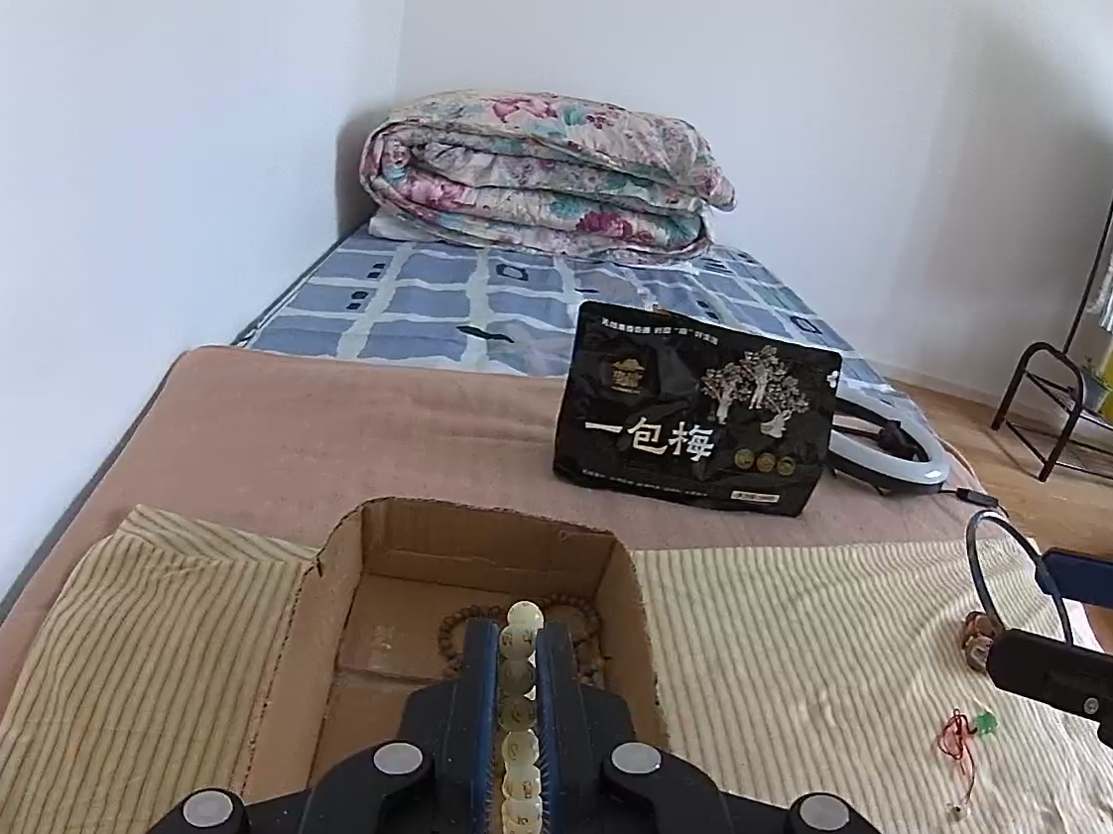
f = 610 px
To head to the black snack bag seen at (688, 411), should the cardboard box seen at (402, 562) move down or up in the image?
up
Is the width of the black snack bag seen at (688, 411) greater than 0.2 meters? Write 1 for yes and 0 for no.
0
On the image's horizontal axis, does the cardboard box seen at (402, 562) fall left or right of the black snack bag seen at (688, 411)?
left
